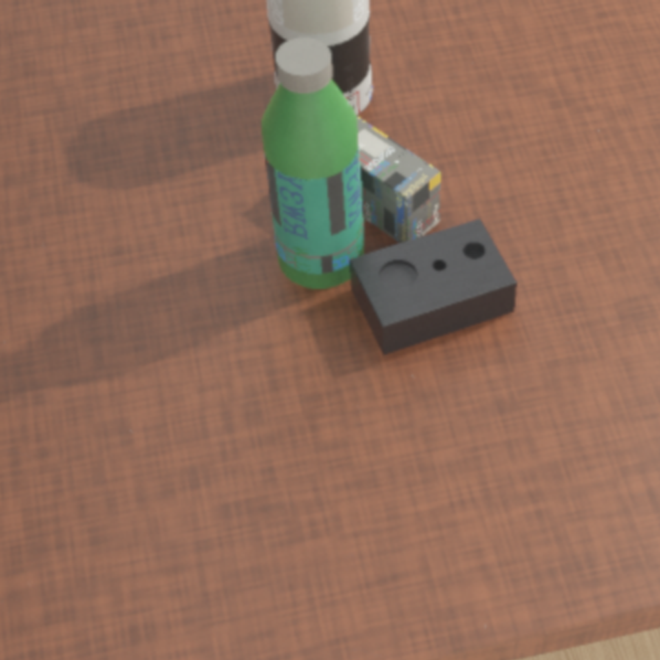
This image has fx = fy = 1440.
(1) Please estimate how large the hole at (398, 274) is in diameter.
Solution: Approximately 0.9 inches.
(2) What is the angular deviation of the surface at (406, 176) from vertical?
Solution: Approximately 90°.
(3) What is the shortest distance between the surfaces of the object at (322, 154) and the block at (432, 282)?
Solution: Approximately 0.3 inches.
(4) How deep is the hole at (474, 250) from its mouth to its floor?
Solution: Approximately 0.3 inches.
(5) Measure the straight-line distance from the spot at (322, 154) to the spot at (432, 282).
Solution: Approximately 4.4 inches.
